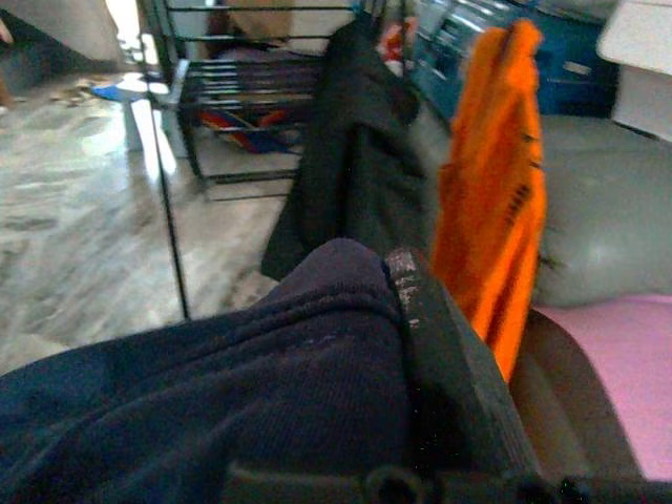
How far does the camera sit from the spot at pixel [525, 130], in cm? 39.8cm
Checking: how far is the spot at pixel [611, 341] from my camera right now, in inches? 19.6in
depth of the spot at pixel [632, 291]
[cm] 53.7cm
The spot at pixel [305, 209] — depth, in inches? 17.9in
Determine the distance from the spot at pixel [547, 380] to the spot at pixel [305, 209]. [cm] 38.8cm
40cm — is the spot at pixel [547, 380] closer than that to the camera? no
